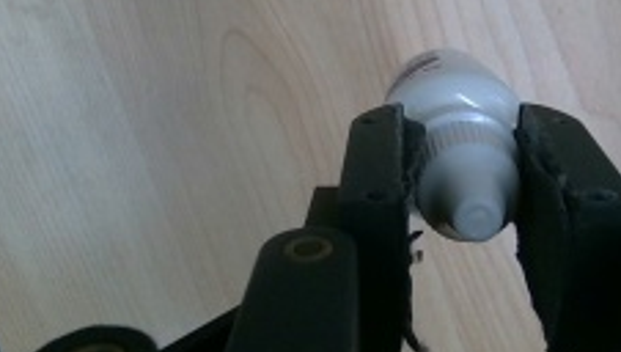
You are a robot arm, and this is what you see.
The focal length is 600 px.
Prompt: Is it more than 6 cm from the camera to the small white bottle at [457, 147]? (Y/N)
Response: Y

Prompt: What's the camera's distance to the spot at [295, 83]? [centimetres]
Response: It's 21.8 cm away.

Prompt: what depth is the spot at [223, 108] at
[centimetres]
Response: 22.3 cm, roughly.

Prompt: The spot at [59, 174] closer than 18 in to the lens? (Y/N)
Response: Y

